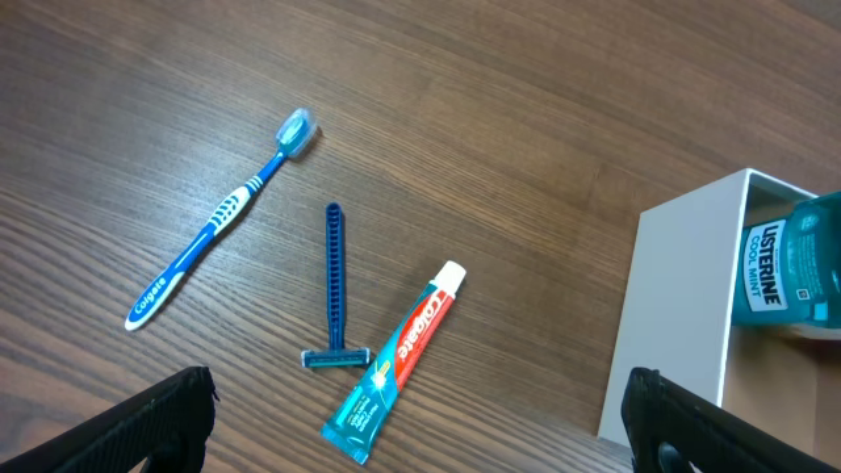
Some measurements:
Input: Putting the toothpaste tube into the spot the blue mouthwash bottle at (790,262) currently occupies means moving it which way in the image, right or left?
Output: Right
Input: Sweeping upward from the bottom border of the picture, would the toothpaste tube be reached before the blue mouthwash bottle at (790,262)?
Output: Yes
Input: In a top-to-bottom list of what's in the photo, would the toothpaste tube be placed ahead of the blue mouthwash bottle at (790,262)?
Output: No
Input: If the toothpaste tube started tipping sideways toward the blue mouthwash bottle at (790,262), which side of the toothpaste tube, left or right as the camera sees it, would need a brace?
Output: Right
